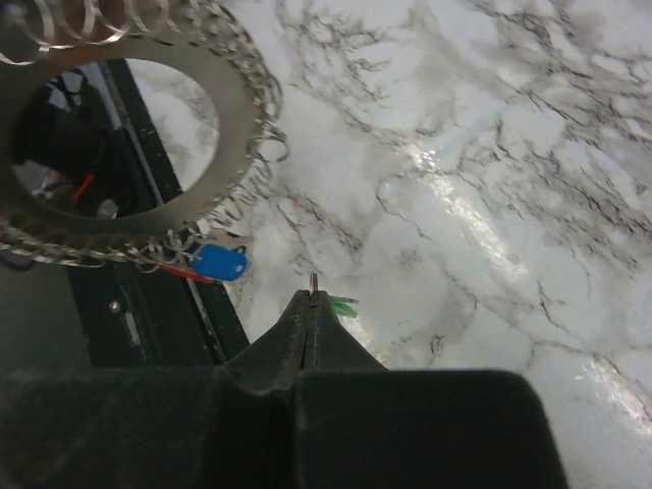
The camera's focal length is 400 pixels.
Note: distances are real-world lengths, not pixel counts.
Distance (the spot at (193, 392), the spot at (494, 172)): 27 cm
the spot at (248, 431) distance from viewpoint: 5 cm
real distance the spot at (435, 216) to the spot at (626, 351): 13 cm
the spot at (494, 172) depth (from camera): 27 cm
